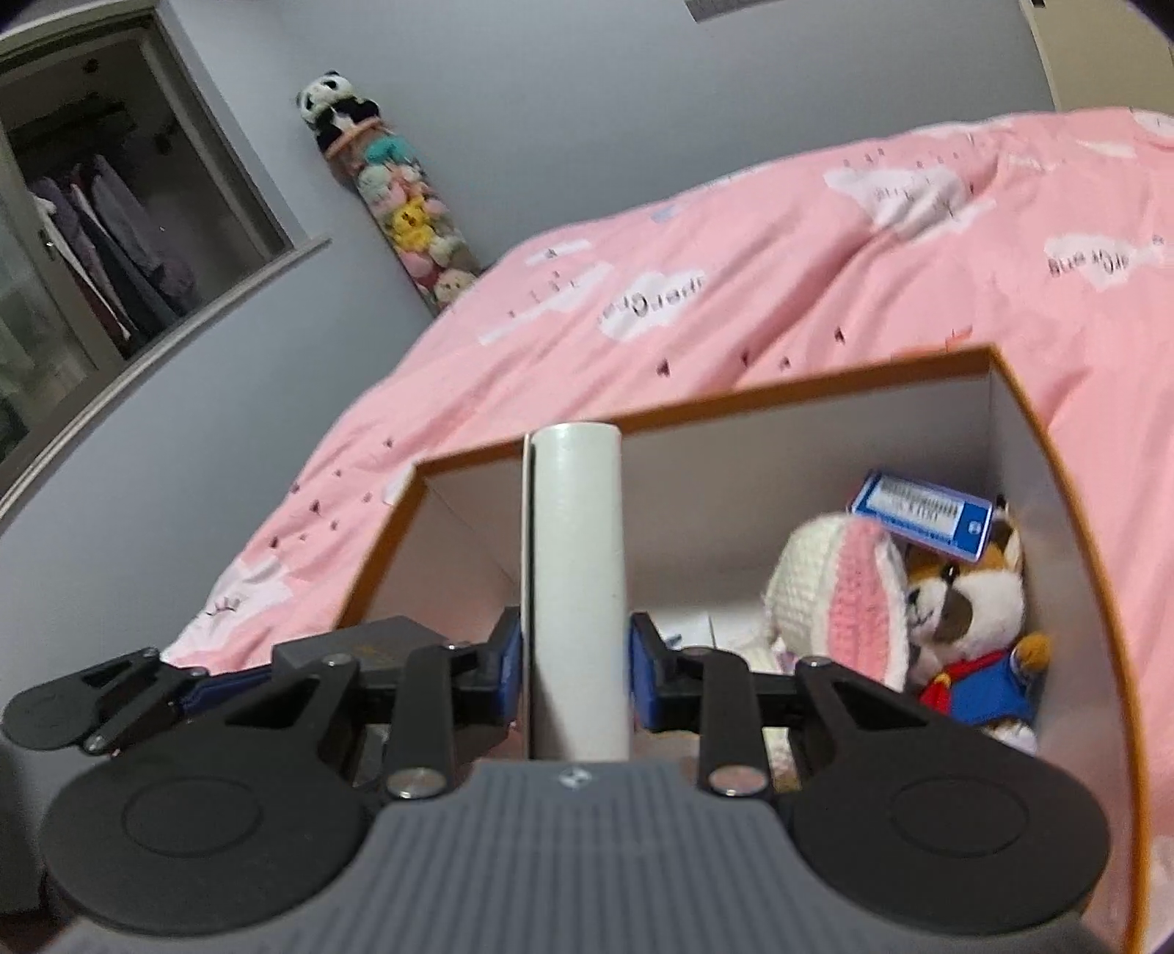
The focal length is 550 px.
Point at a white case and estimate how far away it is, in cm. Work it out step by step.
Pixel: (577, 557)
Edge pixels: (521, 594), (626, 591)
Size in the image = √((626 - 521)² + (594 - 591)²) = 105 px
Real size ≈ 2.7 cm
Depth = focal length · real size / size in the image = 550 · 2.7 / 105 = 14.1 cm
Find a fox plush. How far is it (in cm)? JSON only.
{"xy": [976, 623], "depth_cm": 15.7}
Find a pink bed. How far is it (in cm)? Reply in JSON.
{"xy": [660, 307], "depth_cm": 52.1}
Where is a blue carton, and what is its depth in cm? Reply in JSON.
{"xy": [921, 514], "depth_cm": 19.6}
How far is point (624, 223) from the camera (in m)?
1.029
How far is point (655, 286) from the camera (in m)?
0.554
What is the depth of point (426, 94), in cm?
162.6
